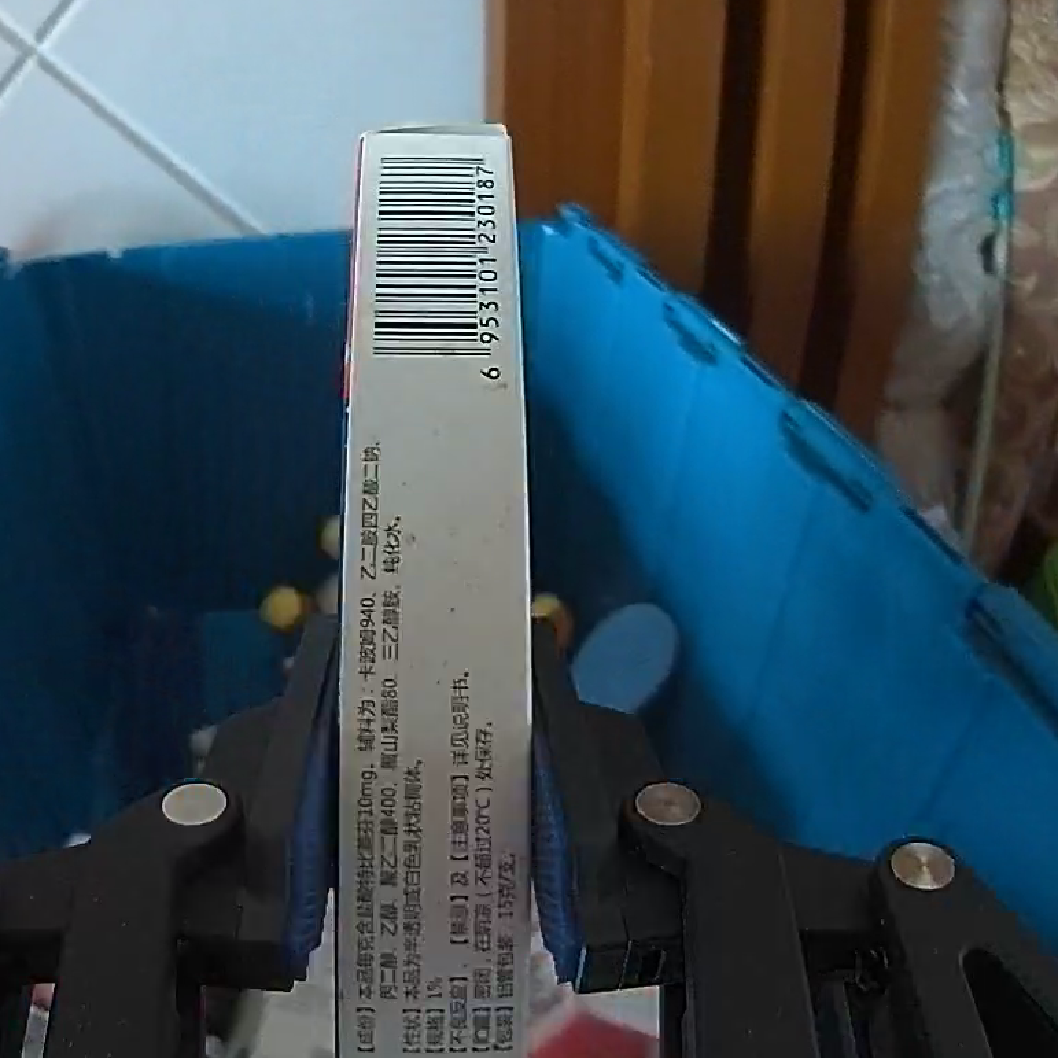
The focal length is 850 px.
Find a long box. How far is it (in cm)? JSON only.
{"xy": [435, 520], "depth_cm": 10.2}
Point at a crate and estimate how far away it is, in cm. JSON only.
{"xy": [131, 427], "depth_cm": 57.2}
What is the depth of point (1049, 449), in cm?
102.5
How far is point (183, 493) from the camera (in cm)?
59.3
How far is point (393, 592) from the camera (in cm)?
9.9
